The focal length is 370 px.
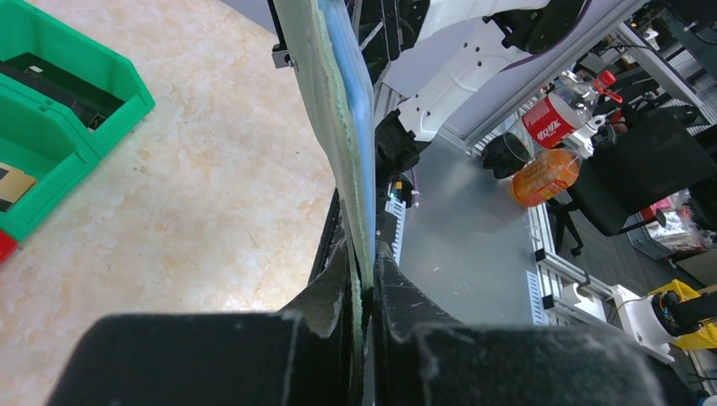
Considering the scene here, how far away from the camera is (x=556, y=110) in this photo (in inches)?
31.57

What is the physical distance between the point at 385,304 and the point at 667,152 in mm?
3115

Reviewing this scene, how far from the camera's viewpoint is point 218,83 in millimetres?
628

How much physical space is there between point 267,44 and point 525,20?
0.51m

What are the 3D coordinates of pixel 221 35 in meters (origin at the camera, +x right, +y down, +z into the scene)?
(-0.274, -0.321, 0.693)

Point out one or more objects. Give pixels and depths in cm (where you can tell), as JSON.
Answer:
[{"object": "green bin", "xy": [59, 118], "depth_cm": 38.0}, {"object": "holder", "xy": [338, 126]}]

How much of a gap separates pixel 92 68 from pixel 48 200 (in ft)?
0.64

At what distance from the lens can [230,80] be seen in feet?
2.12

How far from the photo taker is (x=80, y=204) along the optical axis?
1.381 feet

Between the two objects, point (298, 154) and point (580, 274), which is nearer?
point (298, 154)

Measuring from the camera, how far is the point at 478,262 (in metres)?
0.75

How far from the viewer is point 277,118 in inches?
26.04

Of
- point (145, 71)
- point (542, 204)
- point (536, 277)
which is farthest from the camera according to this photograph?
point (542, 204)

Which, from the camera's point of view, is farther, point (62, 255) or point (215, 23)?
point (215, 23)

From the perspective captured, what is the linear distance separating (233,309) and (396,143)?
35.1 centimetres

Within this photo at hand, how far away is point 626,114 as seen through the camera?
4.06 m

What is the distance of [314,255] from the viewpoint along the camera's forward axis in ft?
1.82

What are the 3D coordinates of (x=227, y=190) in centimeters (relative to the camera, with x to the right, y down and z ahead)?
(-20.0, -1.8, 53.2)
